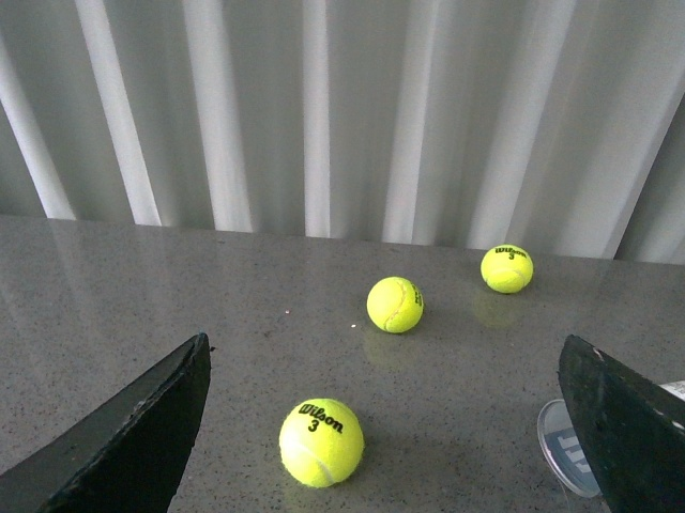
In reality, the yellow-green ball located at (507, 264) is 6.8 cm wide.
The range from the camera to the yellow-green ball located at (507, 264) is 58.2 cm.
